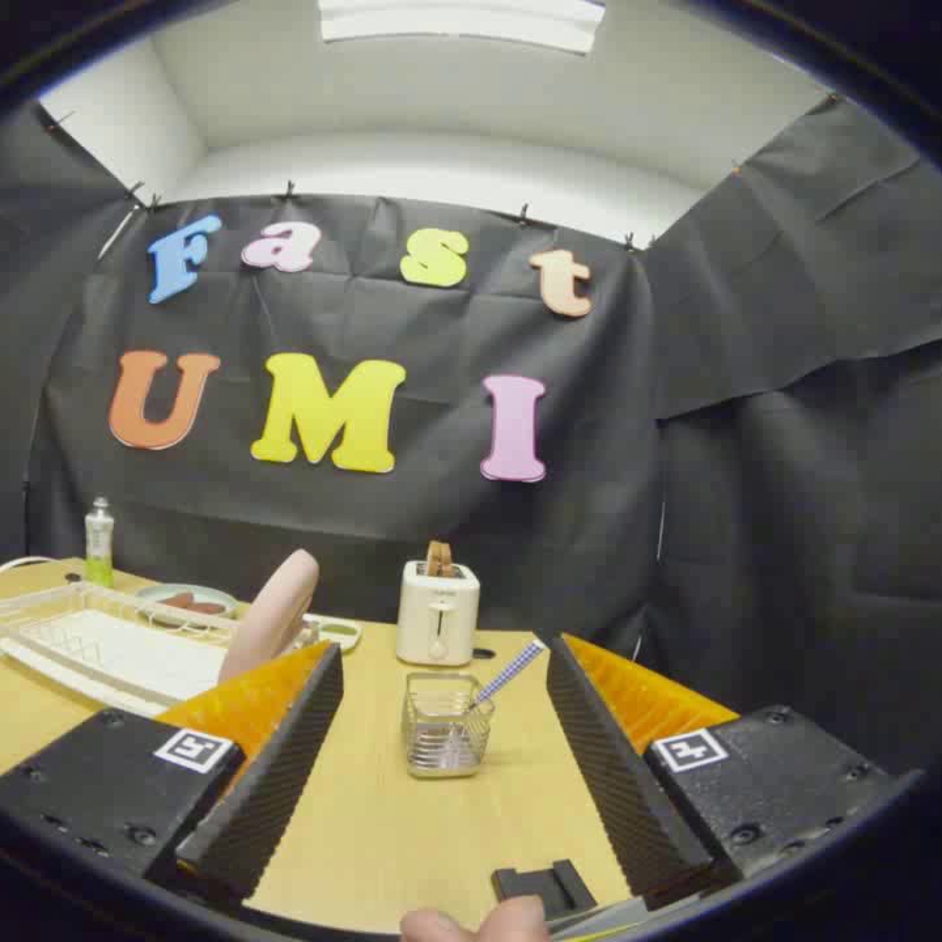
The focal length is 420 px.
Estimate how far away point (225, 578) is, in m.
0.89
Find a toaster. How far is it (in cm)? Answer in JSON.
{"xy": [437, 611], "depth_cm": 61.6}
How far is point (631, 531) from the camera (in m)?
1.03
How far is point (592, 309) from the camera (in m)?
1.12
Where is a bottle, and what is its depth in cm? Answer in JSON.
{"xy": [98, 543], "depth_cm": 58.2}
